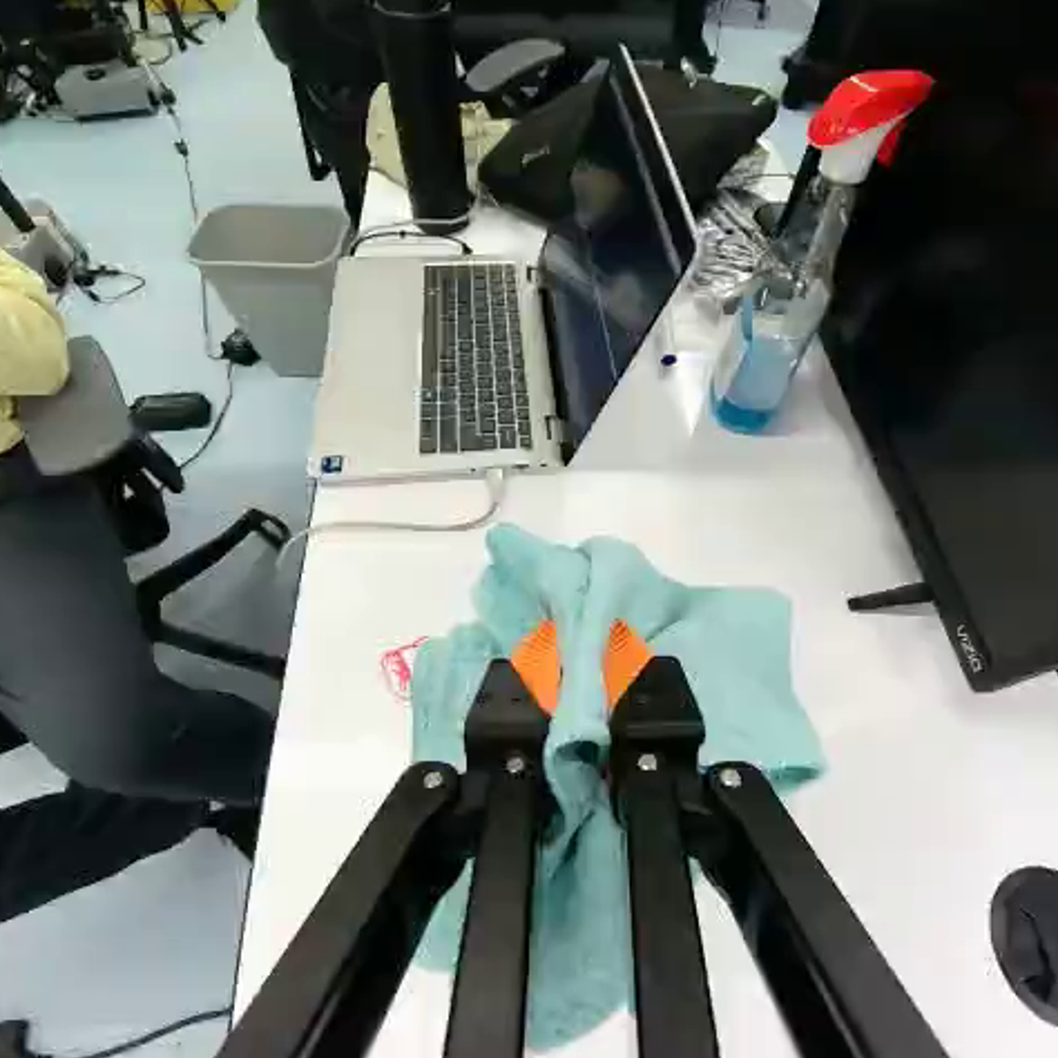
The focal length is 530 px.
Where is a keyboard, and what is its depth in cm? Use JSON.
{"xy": [474, 407], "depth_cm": 50.9}
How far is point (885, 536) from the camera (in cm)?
48.1
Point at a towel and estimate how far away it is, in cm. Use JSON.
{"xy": [726, 635], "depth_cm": 18.4}
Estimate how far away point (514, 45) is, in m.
1.124
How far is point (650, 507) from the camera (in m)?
0.481
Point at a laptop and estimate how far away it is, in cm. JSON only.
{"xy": [469, 362], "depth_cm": 53.7}
